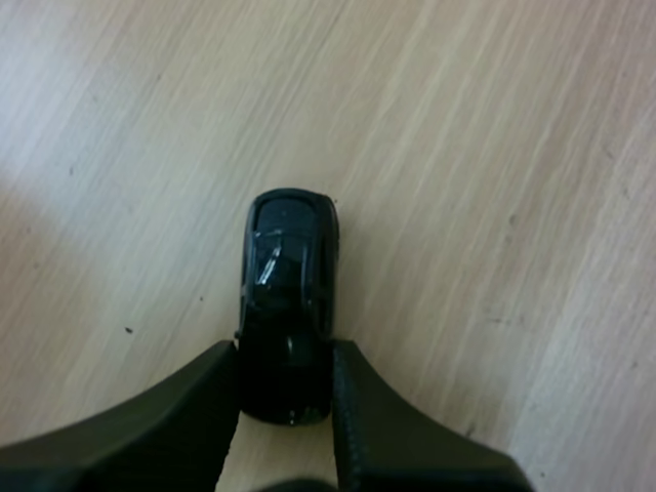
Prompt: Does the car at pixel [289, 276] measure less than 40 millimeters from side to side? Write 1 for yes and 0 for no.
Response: 1

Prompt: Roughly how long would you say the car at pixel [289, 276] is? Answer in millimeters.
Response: At its longest, the car at pixel [289, 276] measures roughly 66 millimeters.

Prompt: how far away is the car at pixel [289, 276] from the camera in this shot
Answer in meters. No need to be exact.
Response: The distance from the camera to the car at pixel [289, 276] is 0.11 meters.

